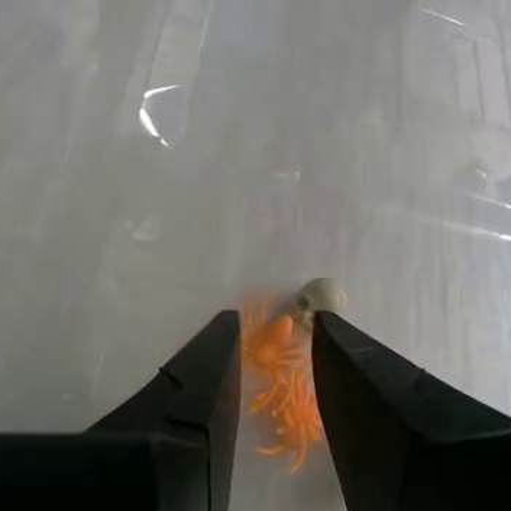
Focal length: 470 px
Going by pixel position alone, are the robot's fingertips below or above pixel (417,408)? above
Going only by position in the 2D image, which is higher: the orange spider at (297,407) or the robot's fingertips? the robot's fingertips
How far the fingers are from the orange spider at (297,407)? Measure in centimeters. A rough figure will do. approximately 3cm
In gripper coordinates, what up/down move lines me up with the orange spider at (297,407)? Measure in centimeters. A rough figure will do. 3cm down
